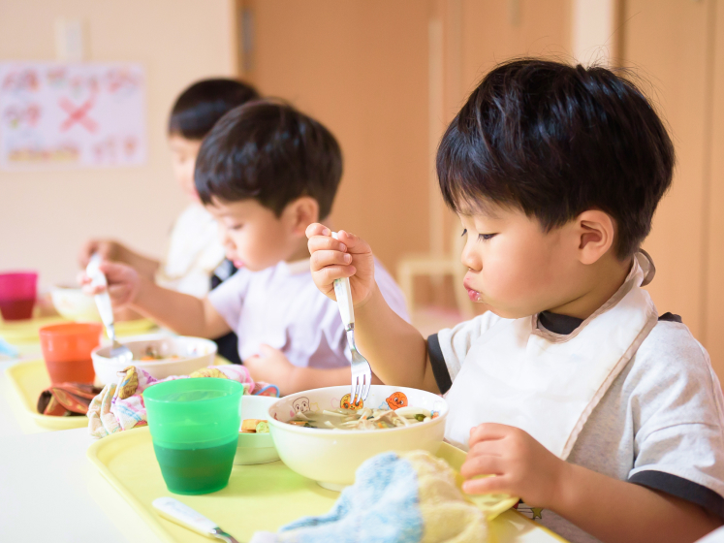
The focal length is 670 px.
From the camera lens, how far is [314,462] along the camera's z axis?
0.61 m

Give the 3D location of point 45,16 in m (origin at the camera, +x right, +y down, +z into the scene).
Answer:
(-1.62, -1.30, 3.45)

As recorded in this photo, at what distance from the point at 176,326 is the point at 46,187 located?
2494 mm

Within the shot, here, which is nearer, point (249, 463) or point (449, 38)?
point (249, 463)

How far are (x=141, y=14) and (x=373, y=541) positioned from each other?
3689mm

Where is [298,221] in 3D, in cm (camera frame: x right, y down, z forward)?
(-14, -11, 144)

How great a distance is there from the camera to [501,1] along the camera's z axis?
4034 mm

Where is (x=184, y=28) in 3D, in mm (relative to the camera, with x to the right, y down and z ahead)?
(-969, -1327, 3686)

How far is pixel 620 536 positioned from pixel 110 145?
355 centimetres

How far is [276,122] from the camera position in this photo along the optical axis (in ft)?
4.67

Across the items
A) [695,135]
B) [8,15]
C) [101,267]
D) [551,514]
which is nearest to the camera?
[551,514]

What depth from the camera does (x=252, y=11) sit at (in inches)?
160

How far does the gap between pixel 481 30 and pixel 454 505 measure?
165 inches

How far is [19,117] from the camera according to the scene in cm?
349

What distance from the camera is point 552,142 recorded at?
2.47 ft

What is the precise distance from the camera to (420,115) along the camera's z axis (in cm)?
489

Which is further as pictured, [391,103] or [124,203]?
[391,103]

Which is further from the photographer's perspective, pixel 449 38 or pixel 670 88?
pixel 449 38

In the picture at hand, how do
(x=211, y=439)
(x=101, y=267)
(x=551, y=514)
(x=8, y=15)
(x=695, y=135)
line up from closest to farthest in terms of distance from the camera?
(x=211, y=439), (x=551, y=514), (x=101, y=267), (x=695, y=135), (x=8, y=15)

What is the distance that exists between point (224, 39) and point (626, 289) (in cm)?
342

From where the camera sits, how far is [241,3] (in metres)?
4.02

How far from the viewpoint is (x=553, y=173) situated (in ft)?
2.47

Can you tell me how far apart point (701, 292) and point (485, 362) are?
2.33m
